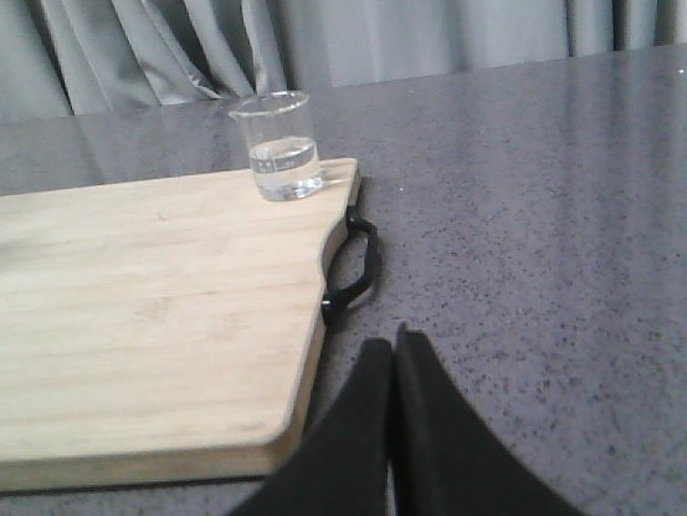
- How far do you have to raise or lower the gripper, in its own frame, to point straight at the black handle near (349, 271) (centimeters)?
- Down by 7.9 cm
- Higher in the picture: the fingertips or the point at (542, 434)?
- The fingertips
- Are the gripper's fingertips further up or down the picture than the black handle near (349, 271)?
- Down
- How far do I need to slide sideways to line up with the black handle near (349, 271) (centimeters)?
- Left by 2.6 cm
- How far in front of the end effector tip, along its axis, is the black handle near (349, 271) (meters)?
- 0.210 m
